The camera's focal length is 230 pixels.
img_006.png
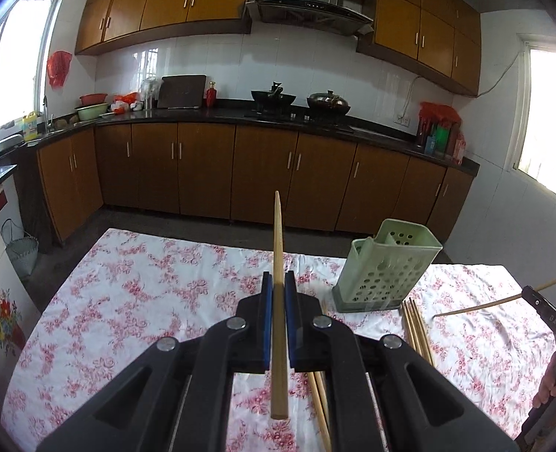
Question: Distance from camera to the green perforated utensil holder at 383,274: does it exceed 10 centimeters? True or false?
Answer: True.

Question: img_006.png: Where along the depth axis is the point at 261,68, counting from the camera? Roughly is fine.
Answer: About 150 centimeters.

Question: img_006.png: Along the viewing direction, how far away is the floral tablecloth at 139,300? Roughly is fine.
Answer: About 29 centimeters.

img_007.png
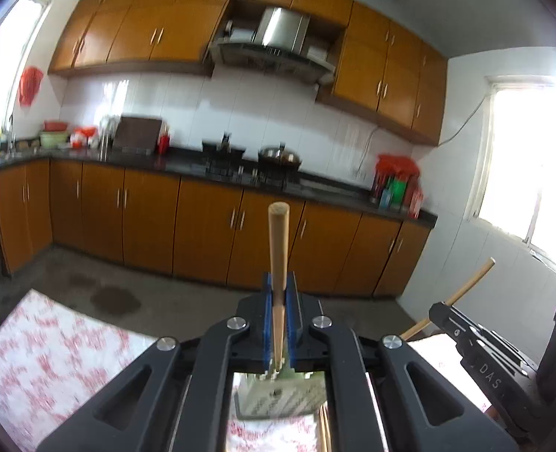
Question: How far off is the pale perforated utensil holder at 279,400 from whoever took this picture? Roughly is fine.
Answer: About 22 centimeters.

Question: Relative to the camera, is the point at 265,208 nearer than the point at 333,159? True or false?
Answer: True.

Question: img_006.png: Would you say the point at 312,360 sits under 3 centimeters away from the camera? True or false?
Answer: False.

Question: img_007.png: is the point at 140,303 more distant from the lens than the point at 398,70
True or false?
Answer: False.

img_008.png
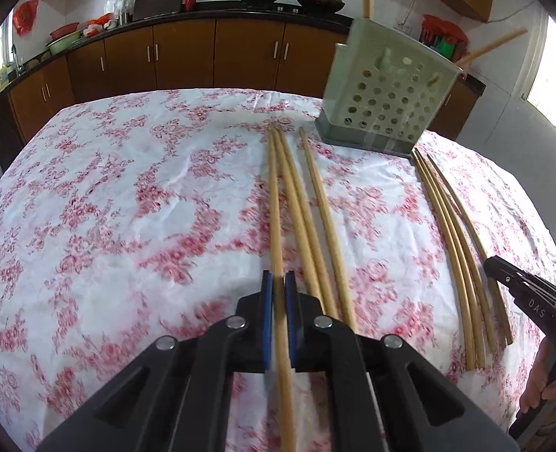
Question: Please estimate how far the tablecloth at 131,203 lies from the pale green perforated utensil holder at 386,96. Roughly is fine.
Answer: About 25 centimeters.

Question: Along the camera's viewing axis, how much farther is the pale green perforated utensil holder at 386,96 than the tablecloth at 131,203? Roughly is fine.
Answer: About 4 centimeters.

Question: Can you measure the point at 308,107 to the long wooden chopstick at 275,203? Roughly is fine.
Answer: About 20 centimeters.

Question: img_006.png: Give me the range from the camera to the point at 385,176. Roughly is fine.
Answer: About 140 centimeters.

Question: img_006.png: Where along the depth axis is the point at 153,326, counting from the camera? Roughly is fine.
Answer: About 26 centimeters.

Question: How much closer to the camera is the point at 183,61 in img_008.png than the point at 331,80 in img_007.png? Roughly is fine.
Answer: 36 centimeters.

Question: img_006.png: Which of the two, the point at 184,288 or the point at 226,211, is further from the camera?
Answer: The point at 226,211.

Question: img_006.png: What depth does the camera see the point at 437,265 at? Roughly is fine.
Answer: About 47 centimeters.

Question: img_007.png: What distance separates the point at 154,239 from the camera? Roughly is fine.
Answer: About 129 centimeters.

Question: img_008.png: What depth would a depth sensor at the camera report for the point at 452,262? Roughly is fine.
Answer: About 16 centimeters.

